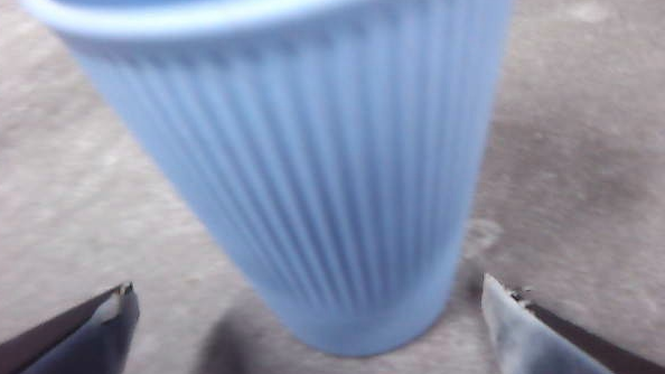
In the plane normal to the approach direction, the tool must move to align with the ribbed light-blue plastic cup by 0.1 in to the left and 2.5 in up.
